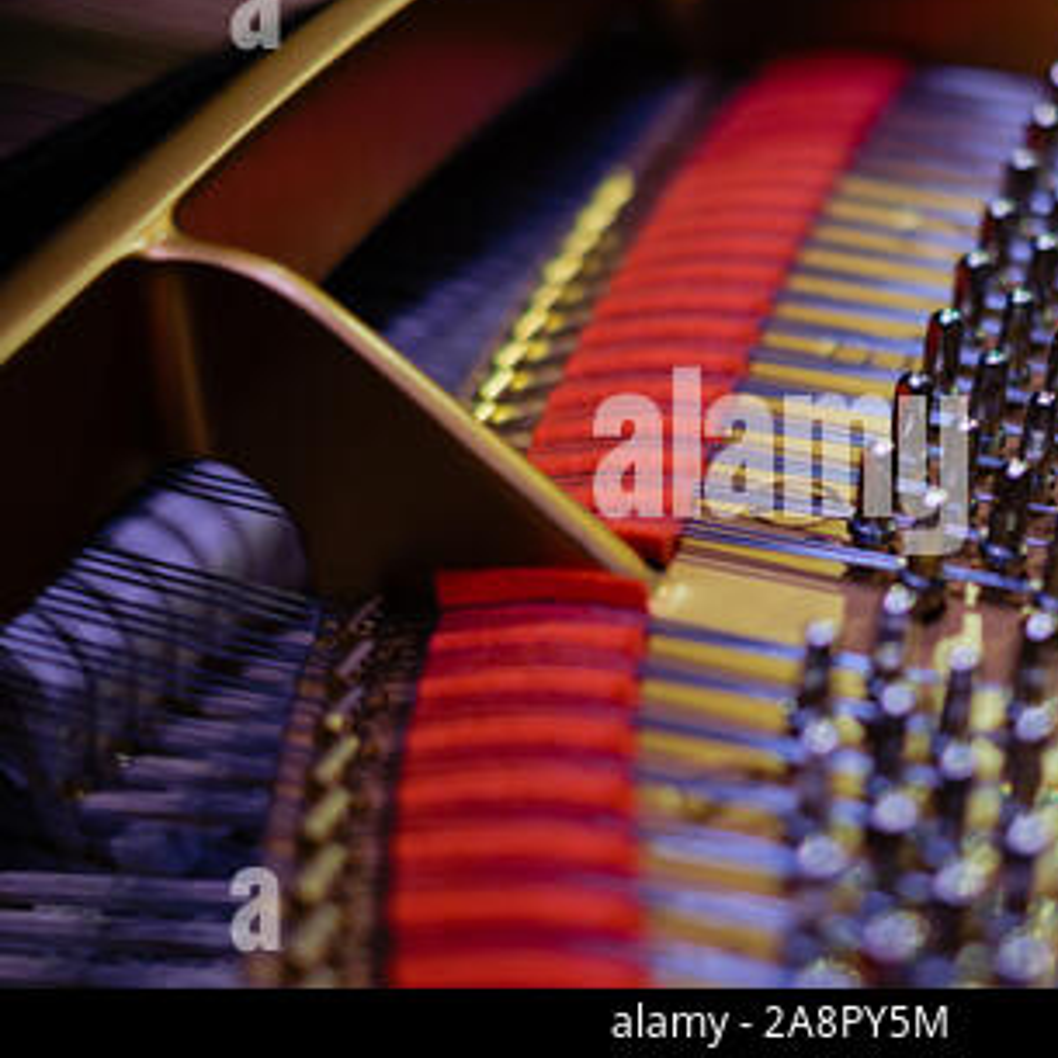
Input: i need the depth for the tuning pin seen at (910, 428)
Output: 60.4 centimetres
